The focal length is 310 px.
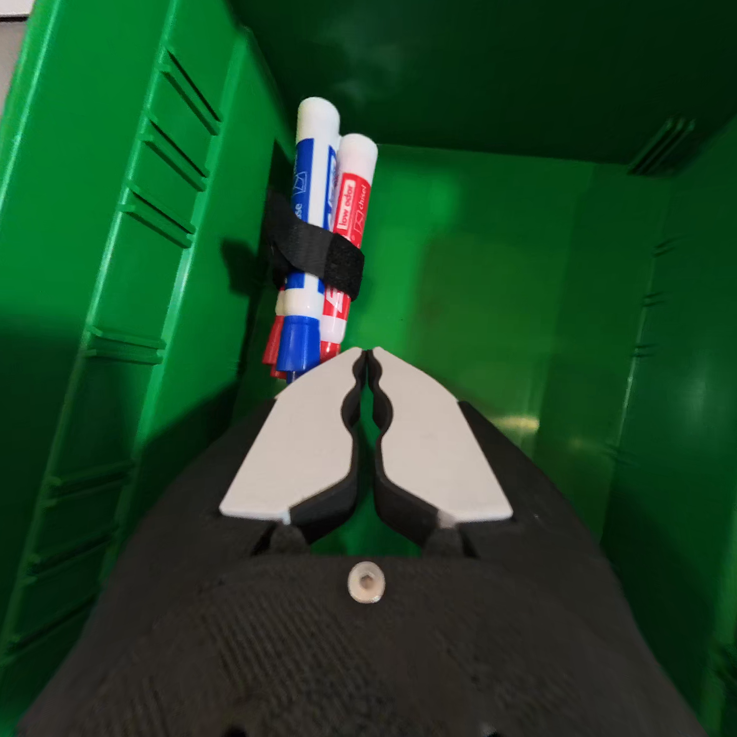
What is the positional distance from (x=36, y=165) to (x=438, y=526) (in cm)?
12.8

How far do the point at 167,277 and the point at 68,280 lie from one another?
0.104 feet

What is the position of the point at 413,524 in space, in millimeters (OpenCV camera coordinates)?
(10, 36, 71)

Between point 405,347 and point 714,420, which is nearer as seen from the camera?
point 714,420

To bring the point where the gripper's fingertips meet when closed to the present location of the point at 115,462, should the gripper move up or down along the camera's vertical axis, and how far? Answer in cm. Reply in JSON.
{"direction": "down", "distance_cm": 4.0}

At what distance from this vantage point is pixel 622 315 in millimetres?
140

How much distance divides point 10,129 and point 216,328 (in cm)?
8.0

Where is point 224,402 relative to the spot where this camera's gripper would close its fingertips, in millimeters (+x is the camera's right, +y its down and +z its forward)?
(-73, 24, 11)

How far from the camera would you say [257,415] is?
0.09 m

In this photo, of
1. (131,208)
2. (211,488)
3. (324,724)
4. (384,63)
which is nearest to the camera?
(324,724)

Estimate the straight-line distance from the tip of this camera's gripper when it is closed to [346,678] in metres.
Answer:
0.12

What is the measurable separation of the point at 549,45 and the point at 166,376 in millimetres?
183

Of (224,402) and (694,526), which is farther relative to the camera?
(224,402)

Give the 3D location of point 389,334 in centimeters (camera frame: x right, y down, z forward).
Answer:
(1.1, -1.7, 15.6)

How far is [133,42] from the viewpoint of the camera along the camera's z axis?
9.0cm

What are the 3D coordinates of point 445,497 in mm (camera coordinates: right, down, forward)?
(17, 29, 68)

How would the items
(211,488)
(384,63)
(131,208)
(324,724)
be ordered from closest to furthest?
(324,724), (211,488), (131,208), (384,63)

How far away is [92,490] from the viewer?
10.4 centimetres

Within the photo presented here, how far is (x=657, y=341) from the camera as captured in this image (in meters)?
0.13

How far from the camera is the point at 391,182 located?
0.529 feet

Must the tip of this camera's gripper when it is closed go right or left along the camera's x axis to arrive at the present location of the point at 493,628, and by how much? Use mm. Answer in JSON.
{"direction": "right", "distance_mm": 19}

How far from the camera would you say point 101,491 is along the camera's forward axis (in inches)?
4.24

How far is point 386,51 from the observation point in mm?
121

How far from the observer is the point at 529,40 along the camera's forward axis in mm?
107

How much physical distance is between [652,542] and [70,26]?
232 millimetres

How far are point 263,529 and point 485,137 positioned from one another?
0.18 m

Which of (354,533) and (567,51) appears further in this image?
(354,533)
